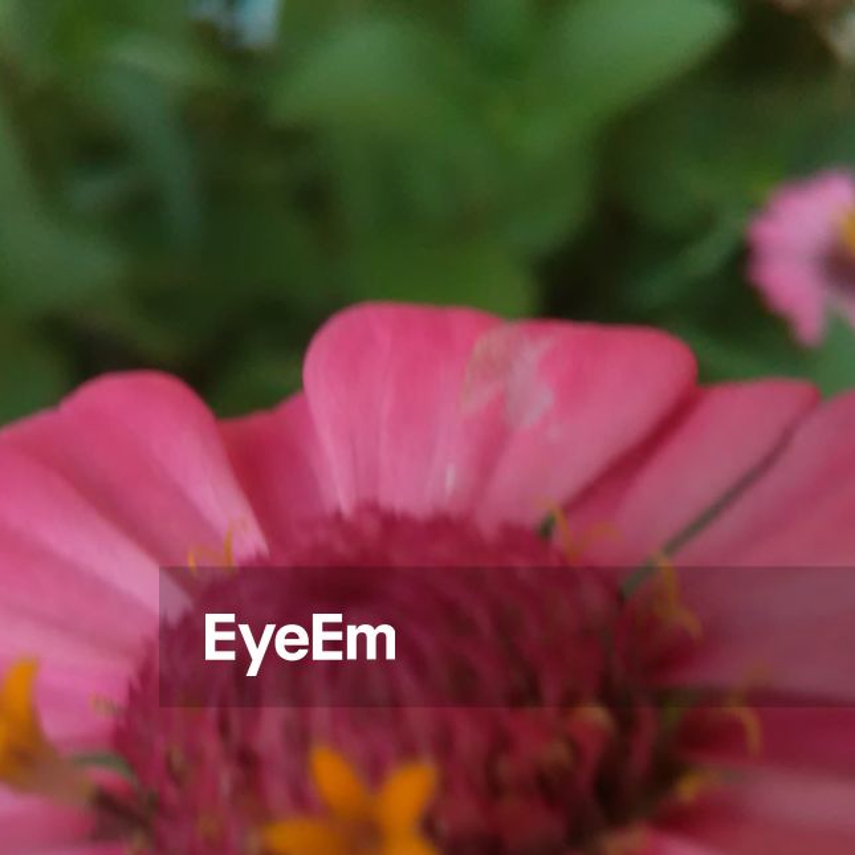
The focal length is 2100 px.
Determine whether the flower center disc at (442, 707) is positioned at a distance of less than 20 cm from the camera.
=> Yes.
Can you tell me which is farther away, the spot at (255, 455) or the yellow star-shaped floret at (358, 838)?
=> The spot at (255, 455).
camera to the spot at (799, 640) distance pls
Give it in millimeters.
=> Approximately 103 mm.
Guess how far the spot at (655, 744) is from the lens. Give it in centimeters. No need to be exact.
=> Approximately 11 cm.
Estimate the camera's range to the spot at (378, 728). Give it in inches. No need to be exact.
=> Approximately 4 in.
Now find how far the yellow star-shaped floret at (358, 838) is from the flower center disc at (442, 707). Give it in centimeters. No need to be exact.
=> Approximately 1 cm.
